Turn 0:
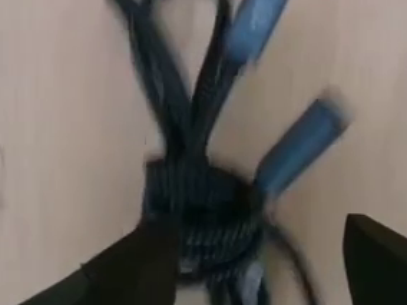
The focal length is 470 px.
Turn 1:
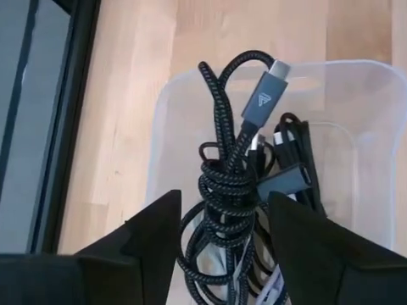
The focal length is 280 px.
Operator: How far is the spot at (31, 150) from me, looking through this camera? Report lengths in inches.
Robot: It's about 54.5 inches away.
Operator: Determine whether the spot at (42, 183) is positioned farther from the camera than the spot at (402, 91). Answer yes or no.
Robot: yes
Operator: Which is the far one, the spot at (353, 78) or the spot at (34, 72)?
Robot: My answer is the spot at (34, 72).
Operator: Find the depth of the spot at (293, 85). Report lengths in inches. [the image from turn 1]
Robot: Estimated at 9.3 inches.
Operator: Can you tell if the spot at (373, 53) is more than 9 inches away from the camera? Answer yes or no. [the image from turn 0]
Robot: no
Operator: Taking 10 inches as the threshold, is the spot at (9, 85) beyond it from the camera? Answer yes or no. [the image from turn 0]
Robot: no
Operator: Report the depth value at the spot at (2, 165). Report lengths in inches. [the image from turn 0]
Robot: The spot at (2, 165) sits about 7.1 inches away.
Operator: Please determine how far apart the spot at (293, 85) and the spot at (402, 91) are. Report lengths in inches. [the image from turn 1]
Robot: Approximately 3.2 inches.
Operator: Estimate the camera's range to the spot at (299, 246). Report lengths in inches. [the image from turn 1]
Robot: It's about 3.1 inches away.
